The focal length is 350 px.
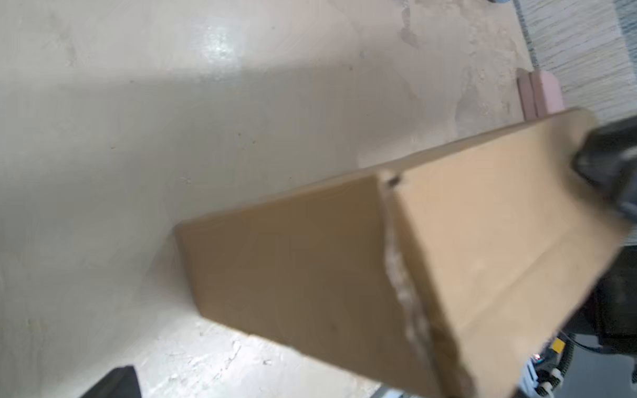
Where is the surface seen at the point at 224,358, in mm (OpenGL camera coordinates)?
(-54, -84, -201)

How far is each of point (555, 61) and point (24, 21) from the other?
69.7cm

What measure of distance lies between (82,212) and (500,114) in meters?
0.475

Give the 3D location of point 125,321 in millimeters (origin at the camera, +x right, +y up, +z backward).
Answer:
(-96, -56, -173)

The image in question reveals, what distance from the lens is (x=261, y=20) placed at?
251mm

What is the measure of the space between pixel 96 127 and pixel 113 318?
0.295 feet

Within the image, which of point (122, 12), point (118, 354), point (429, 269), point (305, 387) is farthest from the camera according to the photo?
point (305, 387)

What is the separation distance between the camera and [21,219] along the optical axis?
6.03 inches

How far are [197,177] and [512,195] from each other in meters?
0.163

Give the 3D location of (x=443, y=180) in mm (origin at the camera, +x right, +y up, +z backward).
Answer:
(30, 4, -87)

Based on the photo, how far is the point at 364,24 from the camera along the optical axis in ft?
1.057

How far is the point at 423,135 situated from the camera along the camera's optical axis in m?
0.352

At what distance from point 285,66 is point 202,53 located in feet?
0.207

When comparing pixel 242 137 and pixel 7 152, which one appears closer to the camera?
pixel 7 152

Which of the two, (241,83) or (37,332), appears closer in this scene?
(37,332)

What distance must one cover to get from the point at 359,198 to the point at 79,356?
0.516ft

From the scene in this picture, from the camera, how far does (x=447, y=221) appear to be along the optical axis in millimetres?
83

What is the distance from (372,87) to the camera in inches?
12.40

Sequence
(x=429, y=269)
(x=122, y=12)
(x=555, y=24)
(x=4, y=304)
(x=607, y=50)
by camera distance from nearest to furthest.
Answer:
1. (x=429, y=269)
2. (x=4, y=304)
3. (x=122, y=12)
4. (x=607, y=50)
5. (x=555, y=24)

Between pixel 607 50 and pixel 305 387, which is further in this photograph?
pixel 607 50

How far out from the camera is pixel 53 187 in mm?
162

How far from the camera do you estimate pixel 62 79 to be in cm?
17.0

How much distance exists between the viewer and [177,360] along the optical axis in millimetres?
185
